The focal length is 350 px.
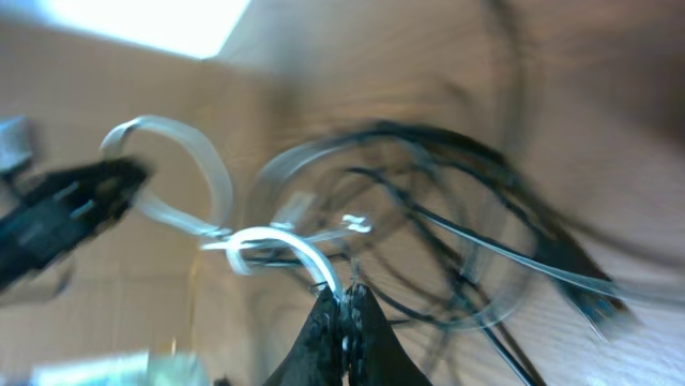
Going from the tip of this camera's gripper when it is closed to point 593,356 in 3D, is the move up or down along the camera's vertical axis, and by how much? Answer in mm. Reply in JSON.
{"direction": "down", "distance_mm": 37}

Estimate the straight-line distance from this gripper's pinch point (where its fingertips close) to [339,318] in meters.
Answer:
0.016

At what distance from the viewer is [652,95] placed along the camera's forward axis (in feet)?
0.459

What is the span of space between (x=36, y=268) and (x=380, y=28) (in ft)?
1.258

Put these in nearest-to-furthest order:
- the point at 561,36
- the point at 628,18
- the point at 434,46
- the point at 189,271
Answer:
1. the point at 628,18
2. the point at 561,36
3. the point at 434,46
4. the point at 189,271

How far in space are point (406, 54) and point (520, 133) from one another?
12.4cm

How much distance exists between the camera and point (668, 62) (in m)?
0.137

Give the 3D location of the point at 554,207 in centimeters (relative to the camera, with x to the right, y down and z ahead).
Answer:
(10.6, 0.8, 16.9)

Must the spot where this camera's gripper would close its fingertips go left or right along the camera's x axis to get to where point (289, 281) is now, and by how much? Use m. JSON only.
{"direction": "left", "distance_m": 0.061}

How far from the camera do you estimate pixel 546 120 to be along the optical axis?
17.6 cm

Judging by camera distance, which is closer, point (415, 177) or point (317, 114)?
point (415, 177)

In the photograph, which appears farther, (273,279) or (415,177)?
(273,279)

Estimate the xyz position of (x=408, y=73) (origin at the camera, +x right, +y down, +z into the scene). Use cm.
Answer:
(5.4, -9.1, 26.9)

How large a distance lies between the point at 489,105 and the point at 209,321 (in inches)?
30.64

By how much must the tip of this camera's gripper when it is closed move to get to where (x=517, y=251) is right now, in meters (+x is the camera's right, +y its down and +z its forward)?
(0.095, -0.003, 0.088)

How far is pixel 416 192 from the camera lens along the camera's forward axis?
251 mm

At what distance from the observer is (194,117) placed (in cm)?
96.8

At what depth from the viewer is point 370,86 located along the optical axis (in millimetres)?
310

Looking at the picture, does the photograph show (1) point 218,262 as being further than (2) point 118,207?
Yes

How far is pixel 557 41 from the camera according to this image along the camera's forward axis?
17.3 centimetres

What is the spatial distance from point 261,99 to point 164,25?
473 mm

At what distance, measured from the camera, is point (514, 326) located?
0.597 ft

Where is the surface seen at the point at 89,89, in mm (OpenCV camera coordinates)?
(-610, -248, 840)

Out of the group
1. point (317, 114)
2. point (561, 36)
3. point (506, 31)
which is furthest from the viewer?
point (317, 114)

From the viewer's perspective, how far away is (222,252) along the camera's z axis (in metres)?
0.723

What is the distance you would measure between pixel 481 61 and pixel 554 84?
5.2 cm

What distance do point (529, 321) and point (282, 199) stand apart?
0.341 metres
